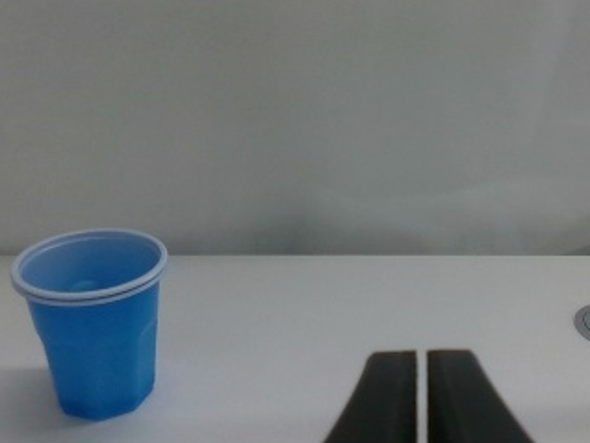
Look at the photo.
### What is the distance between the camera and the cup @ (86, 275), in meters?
0.445

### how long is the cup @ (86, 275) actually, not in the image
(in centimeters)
9.3

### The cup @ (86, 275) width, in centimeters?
5.9

